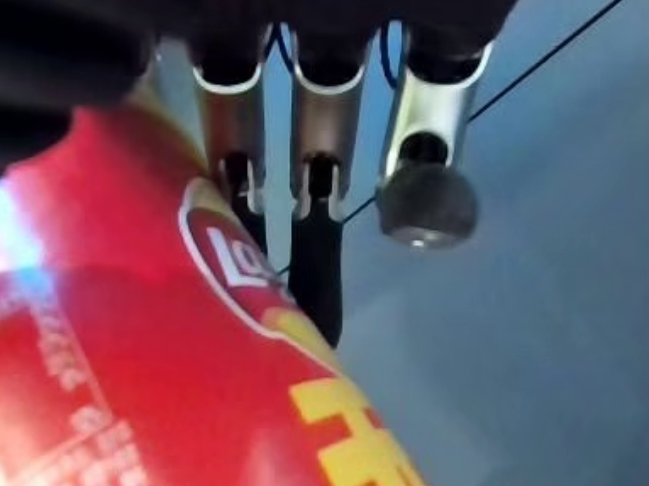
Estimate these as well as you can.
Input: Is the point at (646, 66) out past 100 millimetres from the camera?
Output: Yes.
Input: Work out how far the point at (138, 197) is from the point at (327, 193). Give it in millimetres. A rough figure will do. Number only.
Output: 56
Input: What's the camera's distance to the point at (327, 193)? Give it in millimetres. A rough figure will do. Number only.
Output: 131
